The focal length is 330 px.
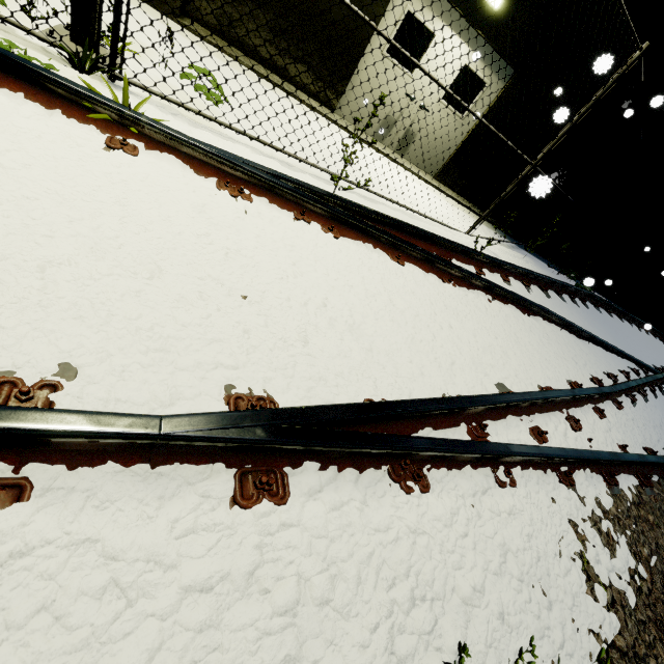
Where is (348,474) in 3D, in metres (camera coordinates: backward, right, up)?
(-1.43, 0.07, -0.61)

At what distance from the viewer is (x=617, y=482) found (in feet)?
8.89

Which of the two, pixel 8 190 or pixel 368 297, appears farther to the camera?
pixel 368 297

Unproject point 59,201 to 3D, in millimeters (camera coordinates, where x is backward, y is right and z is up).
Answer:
(-1588, -1303, 623)

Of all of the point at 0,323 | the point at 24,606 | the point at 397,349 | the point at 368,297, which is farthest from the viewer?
the point at 368,297

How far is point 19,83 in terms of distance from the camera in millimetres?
1869

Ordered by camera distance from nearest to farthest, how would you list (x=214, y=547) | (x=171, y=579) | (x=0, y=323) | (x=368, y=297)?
1. (x=171, y=579)
2. (x=214, y=547)
3. (x=0, y=323)
4. (x=368, y=297)

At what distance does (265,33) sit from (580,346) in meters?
7.37

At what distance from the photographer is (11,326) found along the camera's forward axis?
111 centimetres

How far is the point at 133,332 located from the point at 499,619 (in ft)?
6.52

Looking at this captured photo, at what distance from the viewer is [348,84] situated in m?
6.64

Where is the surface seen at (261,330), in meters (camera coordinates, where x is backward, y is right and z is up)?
(-1.74, -0.37, 0.01)

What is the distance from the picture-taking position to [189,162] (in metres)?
2.34

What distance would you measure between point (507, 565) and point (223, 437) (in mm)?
1575

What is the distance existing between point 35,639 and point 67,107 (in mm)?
2551

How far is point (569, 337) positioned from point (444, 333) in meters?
3.11

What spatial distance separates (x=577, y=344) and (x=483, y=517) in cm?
415

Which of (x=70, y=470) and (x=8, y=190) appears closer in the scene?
(x=70, y=470)

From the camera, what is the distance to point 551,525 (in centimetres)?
198

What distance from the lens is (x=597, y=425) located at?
3189mm

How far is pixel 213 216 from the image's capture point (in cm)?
216

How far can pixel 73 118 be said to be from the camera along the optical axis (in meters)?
1.99

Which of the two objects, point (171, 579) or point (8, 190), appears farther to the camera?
point (8, 190)
